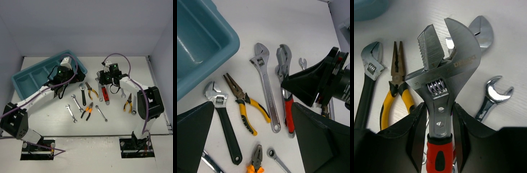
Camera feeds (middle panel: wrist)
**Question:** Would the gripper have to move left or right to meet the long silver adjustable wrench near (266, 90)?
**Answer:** Easy: right.

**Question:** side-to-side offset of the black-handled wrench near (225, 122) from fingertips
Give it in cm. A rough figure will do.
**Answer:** Close to 7 centimetres to the left.

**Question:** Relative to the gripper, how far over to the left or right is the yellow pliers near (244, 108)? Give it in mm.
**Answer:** Roughly 25 millimetres to the left.

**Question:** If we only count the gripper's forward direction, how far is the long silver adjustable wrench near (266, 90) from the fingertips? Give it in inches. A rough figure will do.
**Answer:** 6 inches in the pointing direction.

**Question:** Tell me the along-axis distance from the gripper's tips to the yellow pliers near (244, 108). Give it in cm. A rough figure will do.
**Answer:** Estimated 9 centimetres.

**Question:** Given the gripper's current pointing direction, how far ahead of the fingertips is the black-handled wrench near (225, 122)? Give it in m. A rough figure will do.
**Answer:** 0.05 metres ahead.

